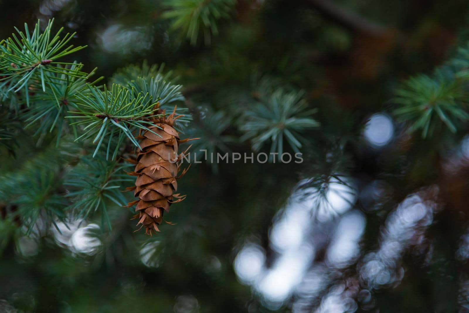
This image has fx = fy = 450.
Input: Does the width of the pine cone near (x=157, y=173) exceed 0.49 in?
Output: Yes.
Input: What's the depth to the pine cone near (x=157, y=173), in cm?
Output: 24.7 cm.
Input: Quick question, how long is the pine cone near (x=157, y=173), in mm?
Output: 68 mm.
